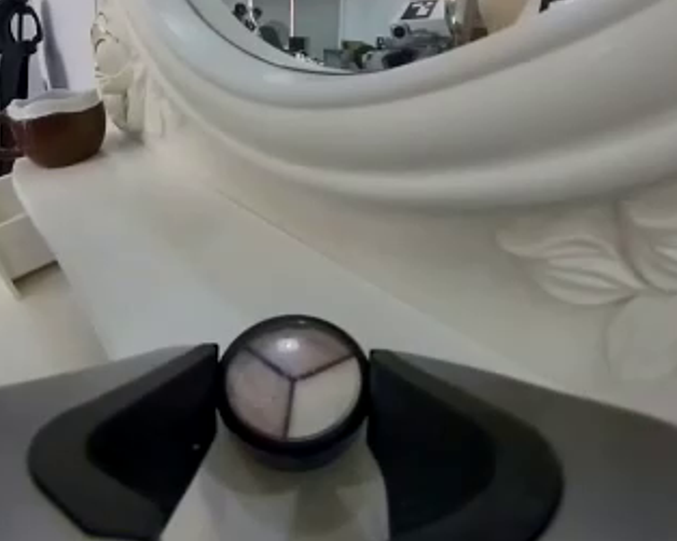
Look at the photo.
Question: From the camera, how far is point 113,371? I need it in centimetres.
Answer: 6.9 centimeters

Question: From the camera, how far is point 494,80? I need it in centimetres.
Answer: 7.4 centimeters

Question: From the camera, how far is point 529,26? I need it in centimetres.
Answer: 6.4 centimeters

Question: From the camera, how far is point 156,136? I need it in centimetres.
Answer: 26.0 centimeters

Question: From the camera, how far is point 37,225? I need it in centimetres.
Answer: 18.6 centimeters

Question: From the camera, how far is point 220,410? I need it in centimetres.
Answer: 9.9 centimeters

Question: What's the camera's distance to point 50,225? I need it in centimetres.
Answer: 18.5 centimeters

